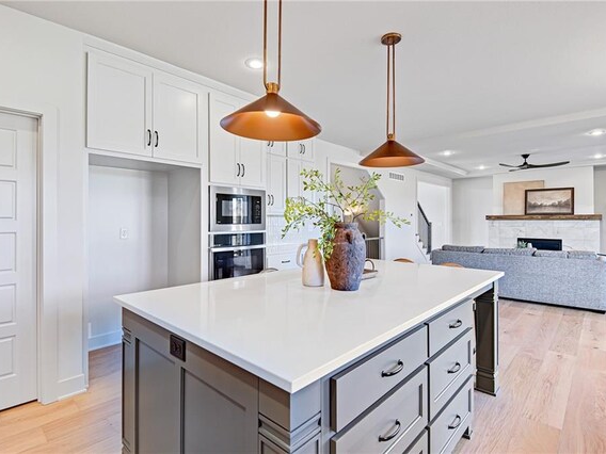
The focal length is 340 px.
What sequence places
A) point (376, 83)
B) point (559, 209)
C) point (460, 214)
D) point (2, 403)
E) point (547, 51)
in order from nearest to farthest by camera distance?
1. point (2, 403)
2. point (547, 51)
3. point (376, 83)
4. point (559, 209)
5. point (460, 214)

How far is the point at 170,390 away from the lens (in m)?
1.30

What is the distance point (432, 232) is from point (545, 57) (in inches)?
290

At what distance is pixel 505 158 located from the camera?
23.1ft

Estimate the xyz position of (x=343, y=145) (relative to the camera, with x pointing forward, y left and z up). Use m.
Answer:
(5.80, -0.68, 1.39)

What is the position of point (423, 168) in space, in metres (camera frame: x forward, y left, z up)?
(8.02, -2.82, 1.37)

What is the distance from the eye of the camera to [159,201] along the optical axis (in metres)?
3.68

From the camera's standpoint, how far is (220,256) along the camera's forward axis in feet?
11.0

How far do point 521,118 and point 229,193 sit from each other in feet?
12.5

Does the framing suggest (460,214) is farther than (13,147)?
Yes

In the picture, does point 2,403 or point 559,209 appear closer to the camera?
point 2,403

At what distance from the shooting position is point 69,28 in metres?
2.39

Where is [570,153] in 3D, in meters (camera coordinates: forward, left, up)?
(6.55, -5.11, 1.40)

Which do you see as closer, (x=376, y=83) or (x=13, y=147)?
(x=13, y=147)

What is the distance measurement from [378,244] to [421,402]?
5533mm

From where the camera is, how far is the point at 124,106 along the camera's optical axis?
2662mm

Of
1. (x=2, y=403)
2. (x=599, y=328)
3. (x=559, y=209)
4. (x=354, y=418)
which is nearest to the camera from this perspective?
(x=354, y=418)

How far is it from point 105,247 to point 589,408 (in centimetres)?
414

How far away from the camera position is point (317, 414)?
0.92 meters

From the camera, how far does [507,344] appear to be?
3476 mm

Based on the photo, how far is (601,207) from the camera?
7946 millimetres

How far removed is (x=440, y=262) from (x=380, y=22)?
4415mm

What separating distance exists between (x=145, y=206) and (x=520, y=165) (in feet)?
23.8
